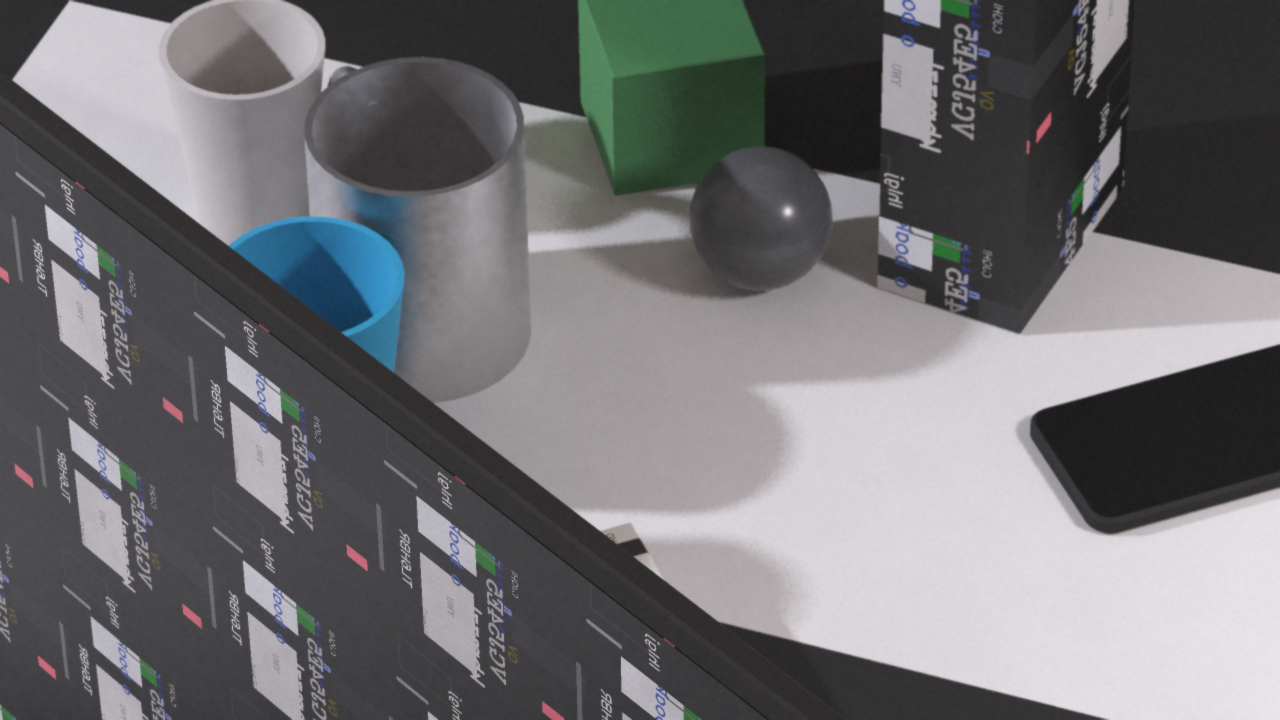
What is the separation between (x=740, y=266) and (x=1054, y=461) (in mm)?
151

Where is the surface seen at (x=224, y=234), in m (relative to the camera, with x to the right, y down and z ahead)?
(-0.166, -0.050, 2.141)

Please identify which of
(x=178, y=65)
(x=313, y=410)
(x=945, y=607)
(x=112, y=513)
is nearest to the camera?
(x=313, y=410)

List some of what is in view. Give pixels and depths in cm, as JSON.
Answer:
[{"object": "mug", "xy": [444, 228], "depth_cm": 201.6}, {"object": "cup", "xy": [244, 108], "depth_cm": 208.4}]

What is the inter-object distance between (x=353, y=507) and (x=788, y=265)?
0.714m

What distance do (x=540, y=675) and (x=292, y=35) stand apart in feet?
2.647

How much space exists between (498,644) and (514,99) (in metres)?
0.701

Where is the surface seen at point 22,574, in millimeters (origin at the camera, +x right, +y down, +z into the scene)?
(-182, 63, 1579)

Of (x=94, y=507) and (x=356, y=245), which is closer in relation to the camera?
(x=94, y=507)

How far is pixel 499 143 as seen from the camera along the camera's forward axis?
81.52 inches

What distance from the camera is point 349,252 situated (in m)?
2.021

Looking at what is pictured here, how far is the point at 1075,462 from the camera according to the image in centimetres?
203.2

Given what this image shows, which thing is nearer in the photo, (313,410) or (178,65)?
(313,410)

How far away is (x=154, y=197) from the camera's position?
141.2 cm

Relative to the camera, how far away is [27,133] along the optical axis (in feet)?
4.725

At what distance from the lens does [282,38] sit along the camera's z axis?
2132mm

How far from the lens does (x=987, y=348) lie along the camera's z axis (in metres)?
2.094

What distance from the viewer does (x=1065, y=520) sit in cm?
202.1
